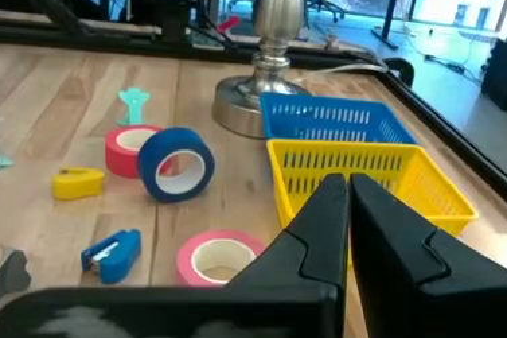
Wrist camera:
The red tape roll near (127,138) would vanish from the frame earliest under a pan in which direction, right or left?
right
When the wrist drifts right in the image from above the red tape roll near (127,138), is it going toward or away from the pink tape roll near (219,248)?
toward
Sorting by position in the frame with the highest in the image listed first, which of the pink tape roll near (219,248) or the blue tape roll near (178,140) comes first?
the blue tape roll
